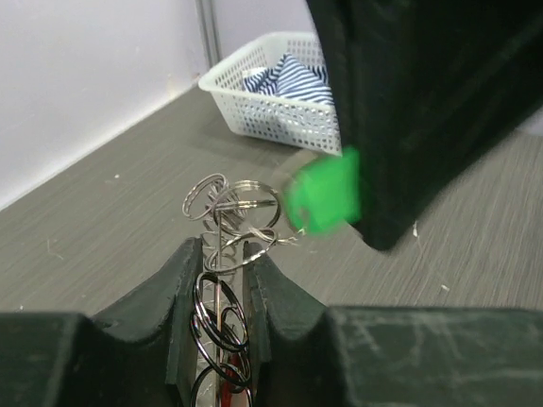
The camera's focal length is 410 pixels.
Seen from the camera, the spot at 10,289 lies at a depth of 0.48 m.
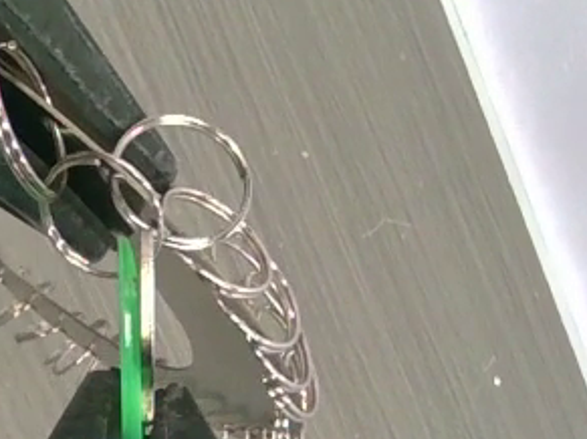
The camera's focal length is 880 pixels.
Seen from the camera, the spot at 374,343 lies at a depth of 0.69 m.
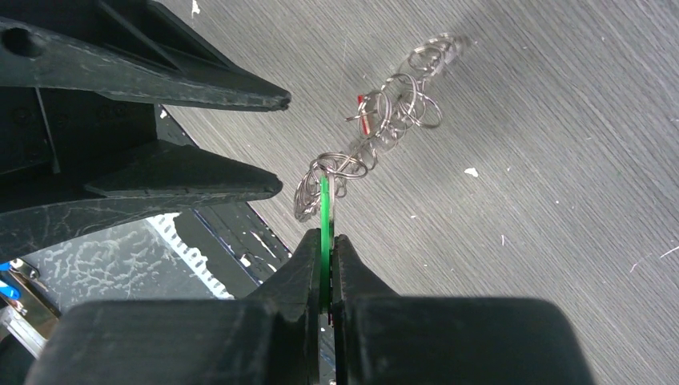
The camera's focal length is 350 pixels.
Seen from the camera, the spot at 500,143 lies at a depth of 0.27 m.
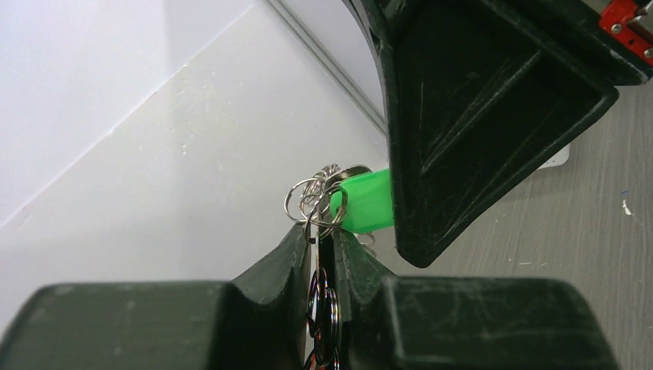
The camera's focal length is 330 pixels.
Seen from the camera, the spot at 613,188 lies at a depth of 0.48 m.
